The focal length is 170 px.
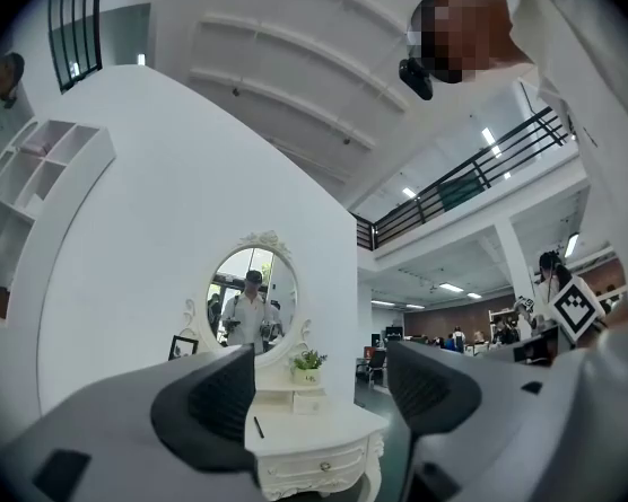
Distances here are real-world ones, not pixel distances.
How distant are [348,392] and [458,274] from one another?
185.35 inches

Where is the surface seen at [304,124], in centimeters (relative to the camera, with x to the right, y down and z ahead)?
(-30.9, -365.7, 431.5)

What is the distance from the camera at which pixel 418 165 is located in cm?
418.6

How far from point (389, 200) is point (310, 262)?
532.5 cm

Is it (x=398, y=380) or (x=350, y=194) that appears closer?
(x=398, y=380)

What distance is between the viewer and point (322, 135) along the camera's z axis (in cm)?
455.6

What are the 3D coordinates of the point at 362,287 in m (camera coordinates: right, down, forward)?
(1.457, 1.100, 4.974)

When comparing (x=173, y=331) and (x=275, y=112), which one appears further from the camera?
(x=275, y=112)

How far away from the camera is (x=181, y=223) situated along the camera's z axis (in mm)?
780

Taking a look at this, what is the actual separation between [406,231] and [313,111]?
12.977 feet

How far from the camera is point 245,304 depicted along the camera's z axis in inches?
32.21

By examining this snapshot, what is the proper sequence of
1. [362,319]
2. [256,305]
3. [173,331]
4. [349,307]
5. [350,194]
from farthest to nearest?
[350,194] > [362,319] > [349,307] > [256,305] > [173,331]

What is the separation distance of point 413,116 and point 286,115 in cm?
348.2

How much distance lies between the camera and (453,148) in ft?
11.174

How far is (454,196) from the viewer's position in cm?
250.2

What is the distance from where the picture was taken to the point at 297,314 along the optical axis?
87.2 centimetres

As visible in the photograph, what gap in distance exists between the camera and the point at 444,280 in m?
4.058

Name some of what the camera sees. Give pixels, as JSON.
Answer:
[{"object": "distant vanity", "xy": [336, 436]}]
